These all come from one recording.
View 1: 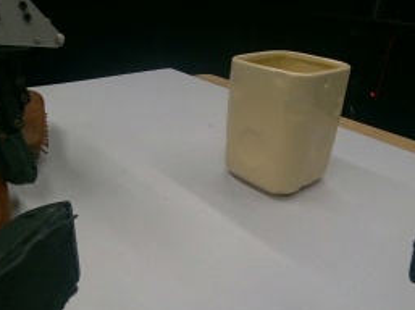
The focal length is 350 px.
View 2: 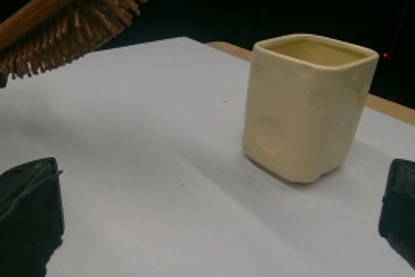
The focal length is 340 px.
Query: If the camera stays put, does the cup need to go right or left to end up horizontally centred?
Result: Left
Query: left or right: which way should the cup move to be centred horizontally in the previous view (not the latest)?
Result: Left
